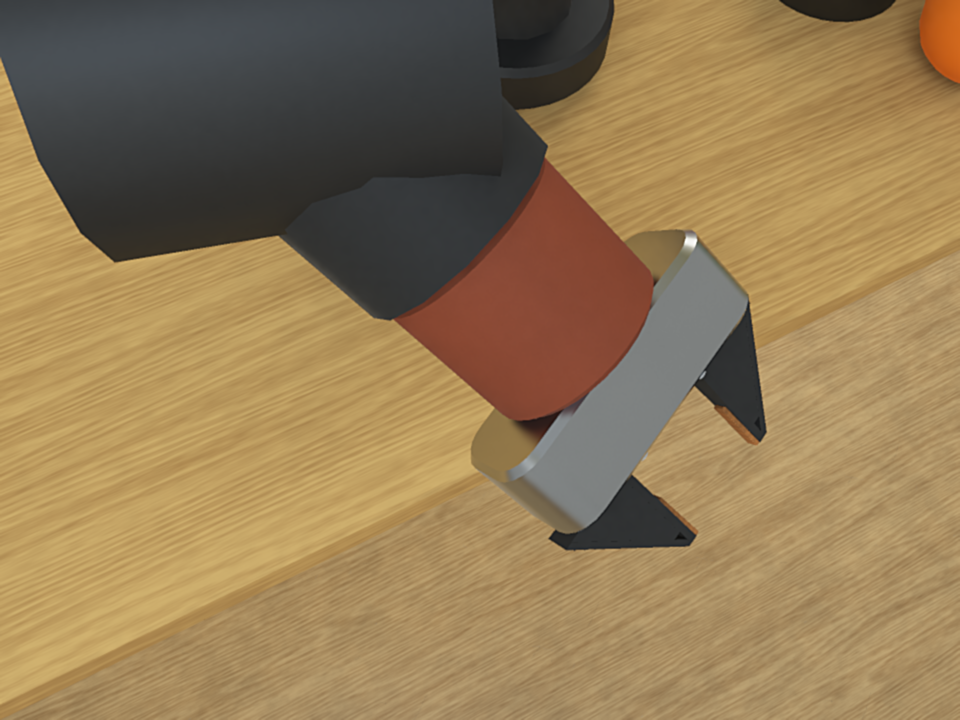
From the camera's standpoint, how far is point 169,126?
18.1 cm

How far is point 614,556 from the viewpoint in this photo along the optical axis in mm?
1283

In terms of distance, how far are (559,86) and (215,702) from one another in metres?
1.060

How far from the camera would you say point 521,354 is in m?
0.233

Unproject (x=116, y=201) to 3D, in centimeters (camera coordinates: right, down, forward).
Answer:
(-8.7, -3.8, 19.2)

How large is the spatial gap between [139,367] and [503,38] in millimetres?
286

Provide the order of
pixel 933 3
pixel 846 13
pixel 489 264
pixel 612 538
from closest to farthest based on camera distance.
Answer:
pixel 489 264 < pixel 612 538 < pixel 933 3 < pixel 846 13

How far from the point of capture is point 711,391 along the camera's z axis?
291 mm

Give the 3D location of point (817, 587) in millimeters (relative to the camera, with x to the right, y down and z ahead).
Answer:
(531, 358, 1267)

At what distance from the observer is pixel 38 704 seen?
118.4cm

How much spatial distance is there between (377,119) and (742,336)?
6.43 inches

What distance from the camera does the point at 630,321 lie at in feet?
0.780

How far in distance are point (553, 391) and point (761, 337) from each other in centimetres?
25.7

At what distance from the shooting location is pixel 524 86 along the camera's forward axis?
489 mm

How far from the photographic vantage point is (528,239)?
221 millimetres

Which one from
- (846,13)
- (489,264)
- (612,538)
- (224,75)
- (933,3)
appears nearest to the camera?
(224,75)

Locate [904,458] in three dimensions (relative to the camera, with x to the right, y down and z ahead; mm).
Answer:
(715, 166, 1357)

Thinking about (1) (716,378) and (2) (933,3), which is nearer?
(1) (716,378)

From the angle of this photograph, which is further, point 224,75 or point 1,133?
point 1,133

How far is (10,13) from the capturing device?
0.558 feet

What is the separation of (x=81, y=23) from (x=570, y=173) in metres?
0.352

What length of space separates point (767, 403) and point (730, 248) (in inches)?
39.33
